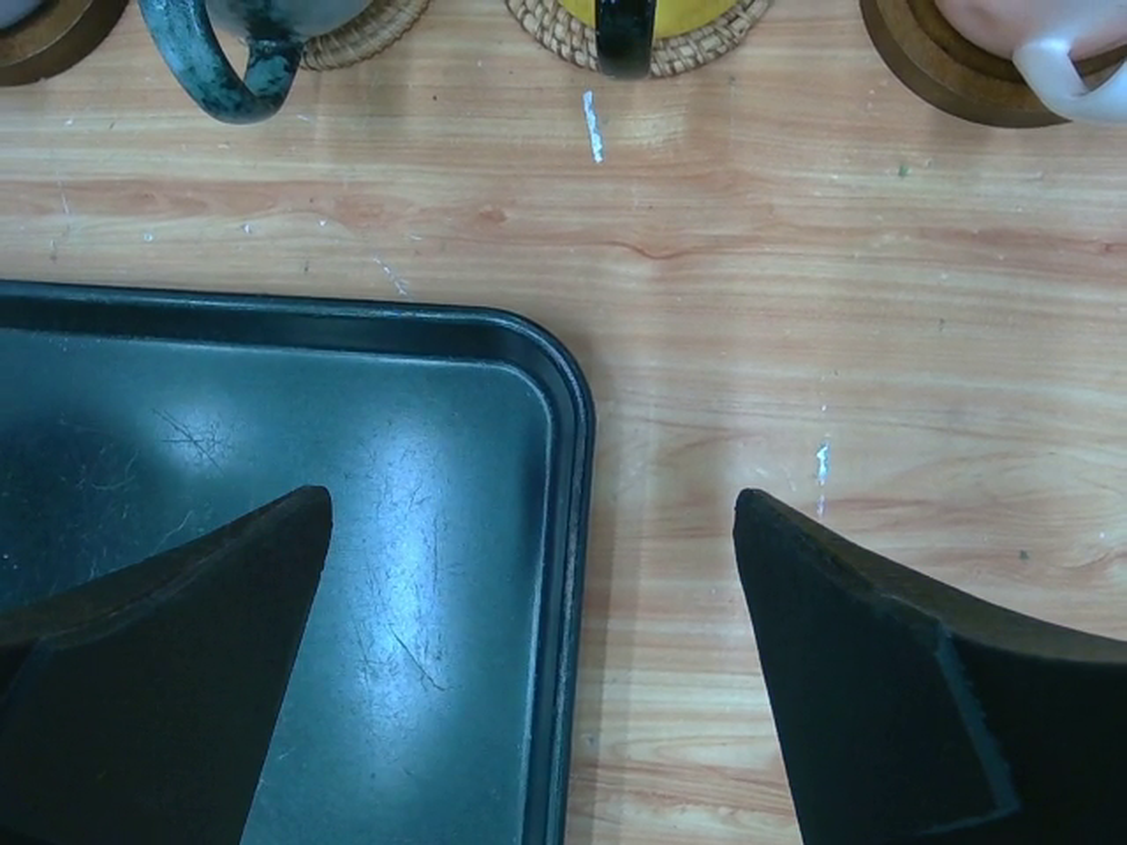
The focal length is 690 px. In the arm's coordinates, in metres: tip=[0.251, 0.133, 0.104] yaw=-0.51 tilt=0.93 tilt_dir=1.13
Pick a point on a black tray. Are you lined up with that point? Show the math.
Black tray: pixel (162, 414)
Going straight down, the gripper lands at: (560, 490)
Gap right in the picture ≈ -0.150 m
Gap up in the picture ≈ 0.027 m
Picture right, in the arm's axes = (cos(yaw), sin(yaw)) = (cos(-0.51), sin(-0.51)) = (0.873, -0.488)
Picture up, in the arm's axes = (-sin(yaw), cos(yaw)) = (0.488, 0.873)
Move = gap right × picture right + gap up × picture up = -0.150 × (0.873, -0.488) + 0.027 × (0.488, 0.873) = (-0.118, 0.097) m
Goal = tip + move = (0.251, 0.133) + (-0.118, 0.097) = (0.133, 0.230) m
Length of the move = √((-0.118)² + 0.097²) = 0.153 m
Lined up (within 0.02 m)? 0.153 ≥ 0.02, so no
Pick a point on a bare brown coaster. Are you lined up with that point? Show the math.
Bare brown coaster: pixel (566, 25)
Going straight down, the gripper lands at: (560, 490)
Gap right in the picture ≈ 0.002 m
Gap up in the picture ≈ 0.163 m
Picture right, in the arm's axes = (cos(yaw), sin(yaw)) = (cos(-0.51), sin(-0.51)) = (0.873, -0.488)
Picture up, in the arm's axes = (-sin(yaw), cos(yaw)) = (0.488, 0.873)
Move = gap right × picture right + gap up × picture up = 0.002 × (0.873, -0.488) + 0.163 × (0.488, 0.873) = (0.081, 0.141) m
Goal = tip + move = (0.251, 0.133) + (0.081, 0.141) = (0.332, 0.274) m
Length of the move = √(0.081² + 0.141²) = 0.163 m
Lined up (within 0.02 m)? 0.163 ≥ 0.02, so no
